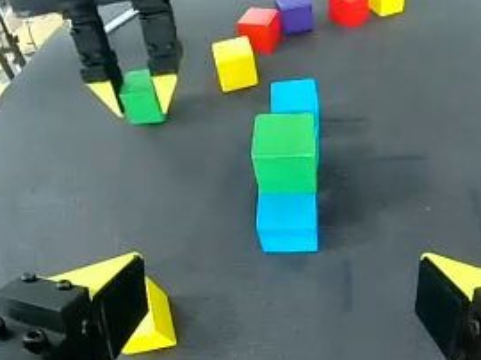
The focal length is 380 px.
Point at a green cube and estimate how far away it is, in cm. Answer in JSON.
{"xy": [285, 154], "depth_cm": 17.4}
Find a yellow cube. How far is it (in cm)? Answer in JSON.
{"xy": [234, 56], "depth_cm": 28.8}
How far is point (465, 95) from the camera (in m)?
0.28
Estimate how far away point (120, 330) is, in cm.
8.0
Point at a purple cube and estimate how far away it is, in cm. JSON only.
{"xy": [293, 6], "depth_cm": 33.9}
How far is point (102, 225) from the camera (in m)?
0.22
